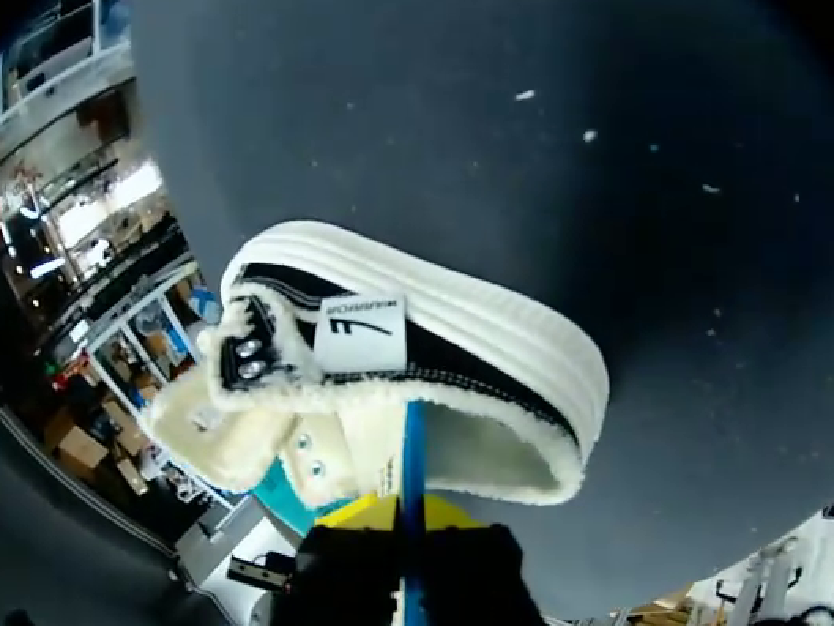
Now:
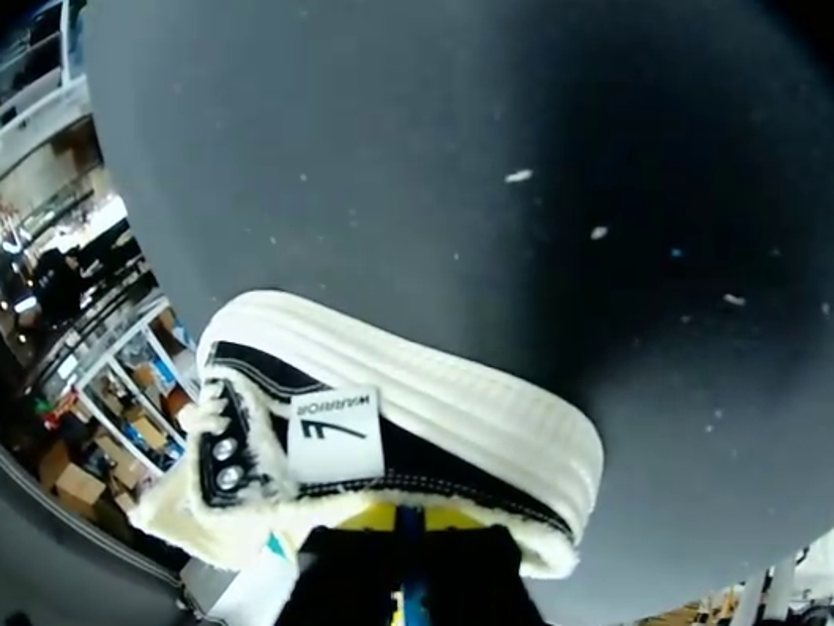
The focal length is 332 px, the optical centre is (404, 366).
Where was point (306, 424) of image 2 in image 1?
[334, 322]
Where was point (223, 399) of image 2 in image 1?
[248, 312]
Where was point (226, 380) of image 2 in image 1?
[252, 296]
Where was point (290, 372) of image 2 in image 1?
[320, 284]
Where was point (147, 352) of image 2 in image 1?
[161, 320]
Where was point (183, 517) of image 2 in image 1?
[193, 433]
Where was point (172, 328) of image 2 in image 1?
[188, 299]
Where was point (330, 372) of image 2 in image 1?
[359, 283]
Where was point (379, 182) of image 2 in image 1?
[420, 114]
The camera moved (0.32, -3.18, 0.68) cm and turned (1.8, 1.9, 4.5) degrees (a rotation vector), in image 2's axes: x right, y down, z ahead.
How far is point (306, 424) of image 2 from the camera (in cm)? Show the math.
Same point in image 1: (334, 322)
Lens distortion: small
Without the rotation = (334, 322) rotated by (-1.8, -1.9, -4.5) degrees = (320, 338)
Disparity in y = 338 - 424 = -86 px
Pixels from centre = 338 - 366 = -28 px
Depth = (focal length * move down - pixels from centre * move ahead) / disparity = (332 * (-3.18) - (-28) * 0.68) / (-86) = (-1055.76 - (-19.04)) / (-86) = -1036.72 / (-86) = 12.1 cm
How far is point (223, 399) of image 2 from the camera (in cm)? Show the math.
Same point in image 1: (248, 312)
Lens distortion: too large to triangulate
Estimated depth ≈ 14.2 cm
